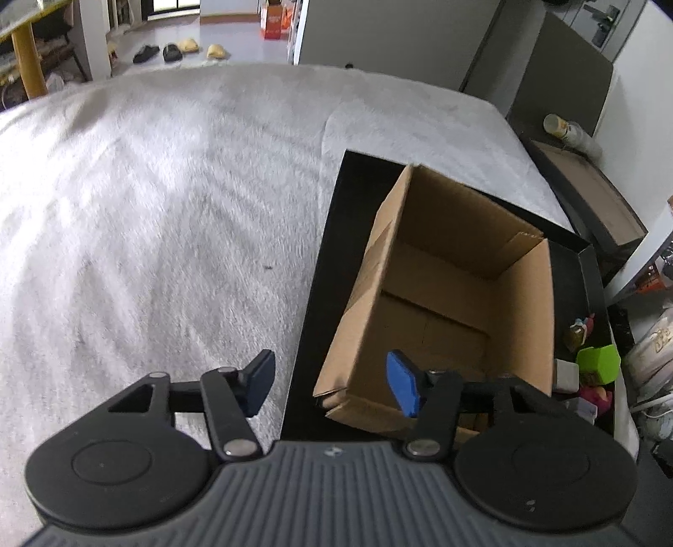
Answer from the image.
Operator: The spot at 150,392 is how far from the camera?
Robot: approx. 0.085 metres
Operator: The spot at 310,243 is how far from the camera?
Robot: approx. 0.300 metres
Operator: The spot at 170,78 is how far from the camera?
Robot: approx. 0.436 metres
Operator: The spot at 453,397 is how far from the camera?
Robot: approx. 0.081 metres
Operator: The spot at 281,16 is how far from the camera?
Robot: approx. 1.394 metres
Operator: The spot at 105,253 is how far from the camera?
Robot: approx. 0.249 metres
Operator: Could you estimate how far the spot at 319,55 is from the camera?
Robot: approx. 1.190 metres
Operator: Between the spot at 150,392 and the spot at 170,78, how far is it?
Robot: approx. 0.596 metres
